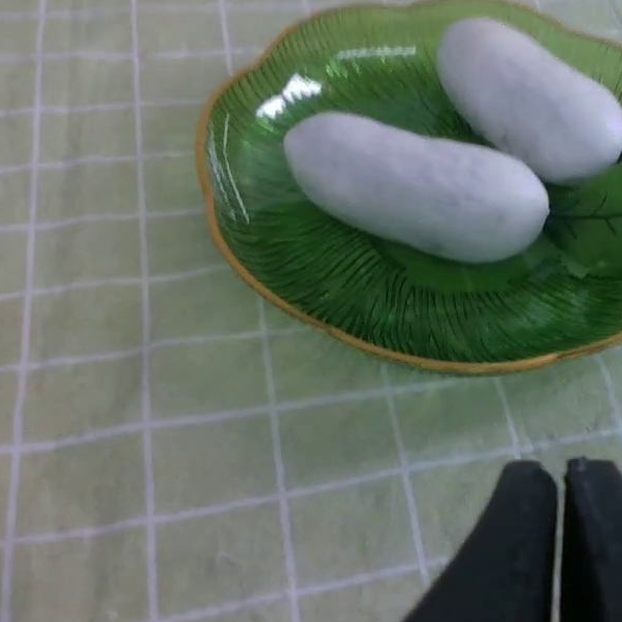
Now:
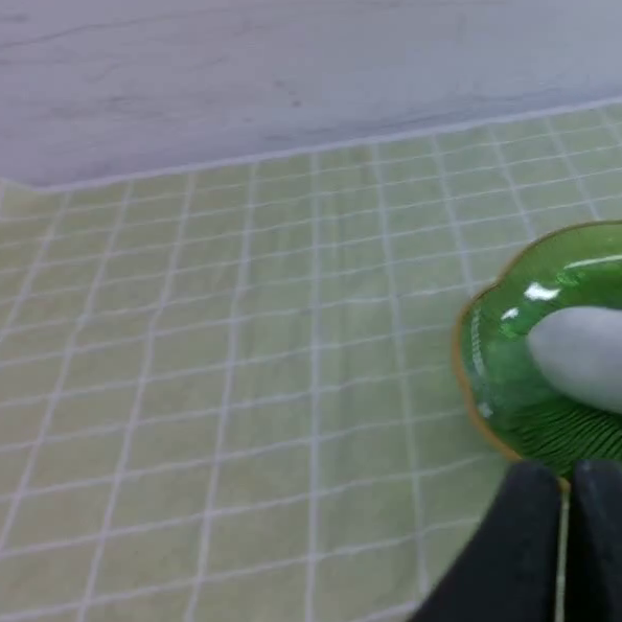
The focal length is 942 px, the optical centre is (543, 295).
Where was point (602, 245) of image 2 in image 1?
[374, 36]
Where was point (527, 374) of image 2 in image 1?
[280, 176]
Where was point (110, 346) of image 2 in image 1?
out of view
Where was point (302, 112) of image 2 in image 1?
out of view
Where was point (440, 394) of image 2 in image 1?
[181, 185]
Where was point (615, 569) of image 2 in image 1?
on the gripper
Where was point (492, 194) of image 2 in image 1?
out of view
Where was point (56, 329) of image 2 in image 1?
out of view
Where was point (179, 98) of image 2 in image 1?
out of view
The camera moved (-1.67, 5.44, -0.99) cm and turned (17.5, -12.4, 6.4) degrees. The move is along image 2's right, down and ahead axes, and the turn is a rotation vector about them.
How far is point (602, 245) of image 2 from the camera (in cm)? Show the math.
Match in image 1: (374, 36)
Lens distortion: small
Without the rotation = (374, 36) rotated by (-17.5, 12.4, -6.4) degrees = (572, 340)
Shift in y = 340 − 245 = 95 px
Pixels from centre = 340 − 295 = 45 px
Depth = (focal length × move down − pixels from centre × move ahead) / shift = (942 × 5.44 − 45 × (-0.99)) / 95 = (5124.48 − (-44.55)) / 95 = 5169.03 / 95 = 54.4 cm
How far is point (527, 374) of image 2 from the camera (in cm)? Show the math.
Match in image 1: (280, 176)
Lens distortion: small
Without the rotation = (280, 176) rotated by (-17.5, 12.4, -6.4) degrees = (494, 484)
Shift in y = 484 − 374 = 110 px
Pixels from centre = 484 − 295 = 189 px
Depth = (focal length × move down − pixels from centre × move ahead) / shift = (942 × 5.44 − 189 × (-0.99)) / 110 = (5124.48 − (-187.11)) / 110 = 5311.59 / 110 = 48.3 cm
